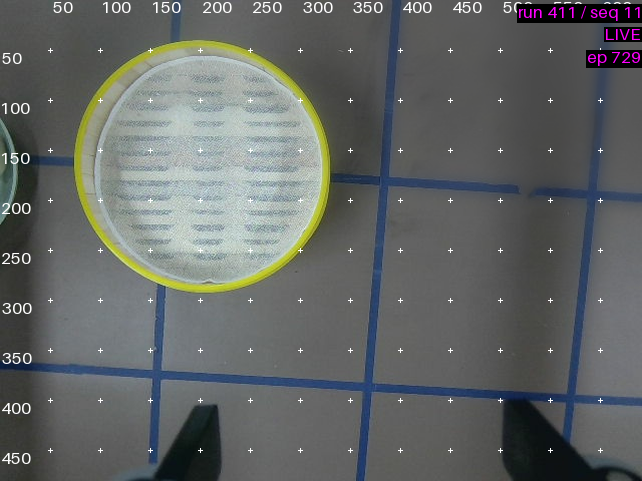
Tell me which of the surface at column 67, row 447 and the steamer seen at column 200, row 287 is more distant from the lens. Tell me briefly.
The surface at column 67, row 447 is farther.
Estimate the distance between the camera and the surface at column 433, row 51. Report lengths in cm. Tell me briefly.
51.7 cm or so.
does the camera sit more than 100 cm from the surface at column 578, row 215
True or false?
false
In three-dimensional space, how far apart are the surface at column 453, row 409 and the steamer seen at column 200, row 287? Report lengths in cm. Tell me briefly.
roughly 33.0 cm
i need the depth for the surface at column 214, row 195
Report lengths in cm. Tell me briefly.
43.6 cm, roughly.
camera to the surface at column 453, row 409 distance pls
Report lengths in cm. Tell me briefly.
Looks like 54.3 cm.
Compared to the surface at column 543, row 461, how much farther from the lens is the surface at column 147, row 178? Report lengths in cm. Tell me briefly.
31.5 cm.
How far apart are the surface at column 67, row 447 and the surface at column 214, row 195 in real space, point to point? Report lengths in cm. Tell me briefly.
I'd say 36.4 cm.
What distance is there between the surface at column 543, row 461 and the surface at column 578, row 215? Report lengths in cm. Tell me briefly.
Straight line: 48.1 cm.
